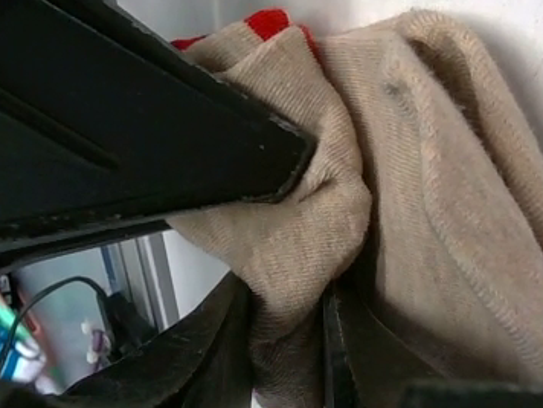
Judging by eye, pixel (299, 210) is twelve centimetres from the camera.
Judging by eye, pixel (488, 77) is nine centimetres from the camera.
Judging by eye, pixel (459, 333) is eleven centimetres from the camera.
Judging by eye, pixel (99, 118) is eleven centimetres from the camera.
Judging by eye, pixel (186, 170) is eleven centimetres from the camera.
Judging by eye, pixel (273, 152) is eleven centimetres from the camera.
The depth of pixel (540, 211) is ten centimetres.
